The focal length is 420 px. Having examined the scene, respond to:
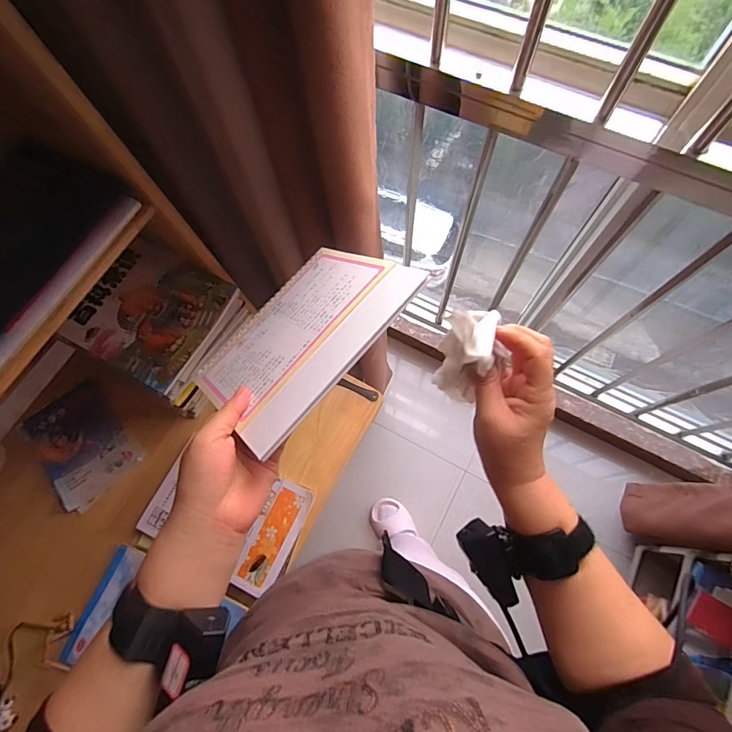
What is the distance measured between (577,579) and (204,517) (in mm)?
294

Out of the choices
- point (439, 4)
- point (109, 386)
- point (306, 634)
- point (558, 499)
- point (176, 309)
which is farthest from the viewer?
point (109, 386)

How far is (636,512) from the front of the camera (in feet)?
4.084

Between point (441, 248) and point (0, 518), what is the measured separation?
4.062 feet

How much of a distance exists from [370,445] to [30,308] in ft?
3.421

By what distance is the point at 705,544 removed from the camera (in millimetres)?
1007

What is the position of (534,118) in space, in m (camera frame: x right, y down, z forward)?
(0.409, -0.603, 1.017)

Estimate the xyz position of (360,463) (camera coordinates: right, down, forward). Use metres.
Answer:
(-0.019, 0.322, 1.386)

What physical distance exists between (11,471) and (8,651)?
29.4 cm

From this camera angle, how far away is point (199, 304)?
0.700 meters

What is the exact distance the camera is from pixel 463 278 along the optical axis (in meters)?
1.221

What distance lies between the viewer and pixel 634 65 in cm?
48.6

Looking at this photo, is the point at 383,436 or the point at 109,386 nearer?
the point at 109,386

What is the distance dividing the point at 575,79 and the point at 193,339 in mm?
686

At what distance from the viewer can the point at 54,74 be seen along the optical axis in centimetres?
42.4

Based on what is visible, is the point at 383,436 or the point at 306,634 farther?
the point at 383,436

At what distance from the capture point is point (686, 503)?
105.7 centimetres

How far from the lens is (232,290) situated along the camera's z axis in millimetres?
706

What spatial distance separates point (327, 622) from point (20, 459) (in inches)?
30.20

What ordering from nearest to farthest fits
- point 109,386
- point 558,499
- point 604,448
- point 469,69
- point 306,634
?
point 306,634 < point 558,499 < point 469,69 < point 109,386 < point 604,448

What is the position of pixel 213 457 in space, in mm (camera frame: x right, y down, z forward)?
(-115, 69, 315)

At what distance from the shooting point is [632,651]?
0.303 meters
